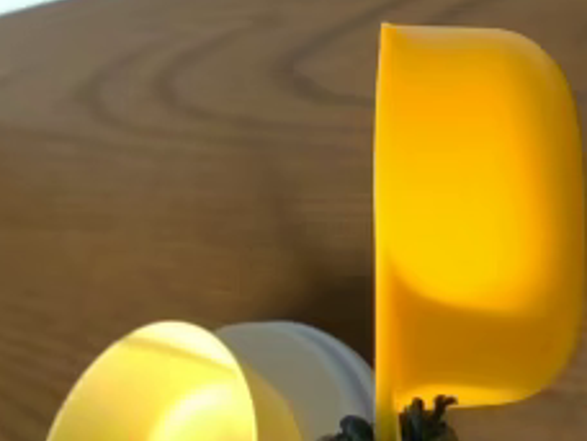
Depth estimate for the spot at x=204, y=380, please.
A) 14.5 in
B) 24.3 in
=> A) 14.5 in
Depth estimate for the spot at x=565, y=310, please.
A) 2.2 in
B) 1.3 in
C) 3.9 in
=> C) 3.9 in
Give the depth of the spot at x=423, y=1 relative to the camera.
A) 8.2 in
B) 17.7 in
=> B) 17.7 in
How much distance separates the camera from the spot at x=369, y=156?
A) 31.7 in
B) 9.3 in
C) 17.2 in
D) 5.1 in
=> C) 17.2 in
